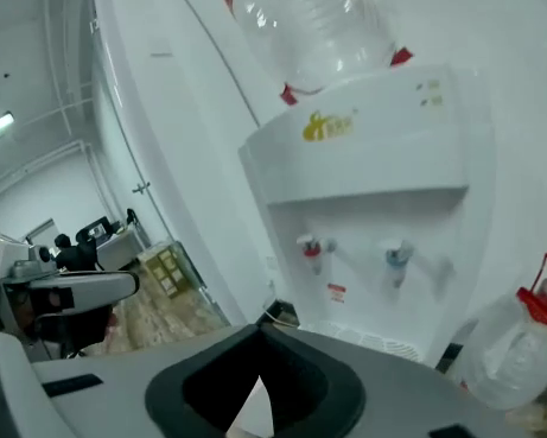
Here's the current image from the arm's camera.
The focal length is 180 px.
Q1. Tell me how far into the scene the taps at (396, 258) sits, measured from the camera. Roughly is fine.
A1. About 212 millimetres.

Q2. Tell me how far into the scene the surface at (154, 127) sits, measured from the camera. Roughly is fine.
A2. About 547 millimetres.

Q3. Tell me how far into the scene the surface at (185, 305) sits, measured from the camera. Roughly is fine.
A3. About 1338 millimetres.

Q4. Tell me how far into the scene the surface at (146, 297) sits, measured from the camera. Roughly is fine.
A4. About 1687 millimetres.

